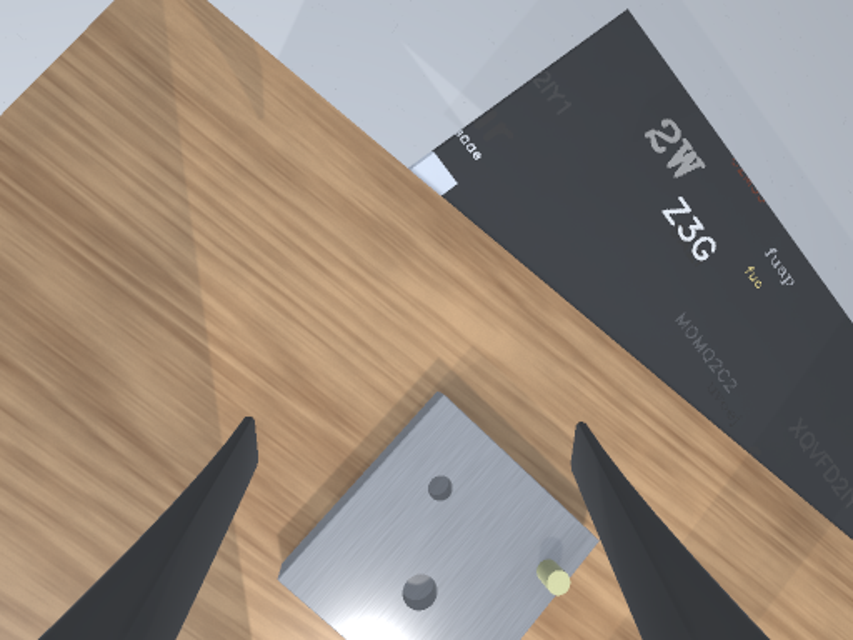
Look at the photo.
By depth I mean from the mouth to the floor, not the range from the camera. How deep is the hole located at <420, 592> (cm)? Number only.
1.1
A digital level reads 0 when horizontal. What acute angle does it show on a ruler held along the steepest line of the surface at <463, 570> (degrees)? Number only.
0
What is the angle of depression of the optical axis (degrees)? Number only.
81
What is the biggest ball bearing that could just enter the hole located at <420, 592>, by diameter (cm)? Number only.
1.7
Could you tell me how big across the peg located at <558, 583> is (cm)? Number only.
1.2
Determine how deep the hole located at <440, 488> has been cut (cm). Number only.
1.1
